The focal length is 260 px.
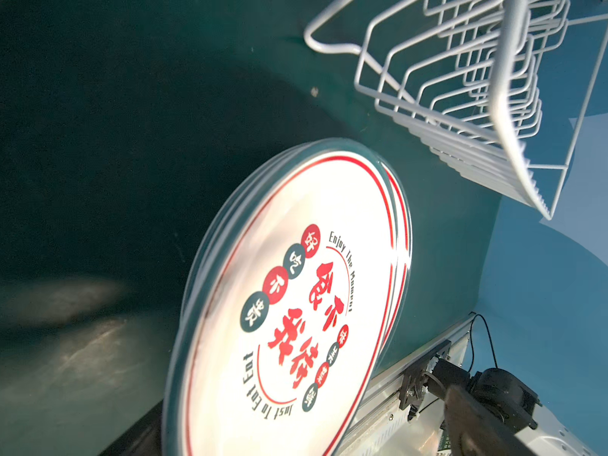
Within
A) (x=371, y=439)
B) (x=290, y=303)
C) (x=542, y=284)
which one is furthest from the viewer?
(x=542, y=284)

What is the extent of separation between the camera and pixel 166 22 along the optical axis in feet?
0.364

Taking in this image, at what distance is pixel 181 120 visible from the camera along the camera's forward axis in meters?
0.121

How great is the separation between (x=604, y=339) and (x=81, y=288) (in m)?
0.848

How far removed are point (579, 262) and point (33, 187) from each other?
822 mm

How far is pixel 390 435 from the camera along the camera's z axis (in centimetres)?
39.4

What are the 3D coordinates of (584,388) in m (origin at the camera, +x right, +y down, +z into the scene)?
(0.624, 0.332, 0.511)

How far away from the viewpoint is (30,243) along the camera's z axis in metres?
0.099

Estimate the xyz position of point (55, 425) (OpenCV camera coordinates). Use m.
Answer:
(-0.110, 0.082, 0.113)

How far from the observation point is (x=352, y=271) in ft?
0.638

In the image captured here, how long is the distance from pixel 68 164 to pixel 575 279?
2.688 ft

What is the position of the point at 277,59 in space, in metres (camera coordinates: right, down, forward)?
(-0.014, -0.084, 0.144)

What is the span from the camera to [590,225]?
0.512 metres

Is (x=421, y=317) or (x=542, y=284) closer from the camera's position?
(x=421, y=317)

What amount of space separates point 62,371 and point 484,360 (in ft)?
2.777

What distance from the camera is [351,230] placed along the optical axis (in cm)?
18.0

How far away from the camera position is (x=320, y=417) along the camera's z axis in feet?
0.607

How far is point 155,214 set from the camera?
0.123 m

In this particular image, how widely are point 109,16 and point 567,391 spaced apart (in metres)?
0.903

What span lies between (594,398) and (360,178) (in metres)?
0.785

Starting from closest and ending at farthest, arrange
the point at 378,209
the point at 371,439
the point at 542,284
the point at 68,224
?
1. the point at 68,224
2. the point at 378,209
3. the point at 371,439
4. the point at 542,284

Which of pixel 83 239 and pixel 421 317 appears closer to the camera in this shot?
pixel 83 239

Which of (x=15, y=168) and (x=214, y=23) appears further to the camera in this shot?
(x=214, y=23)
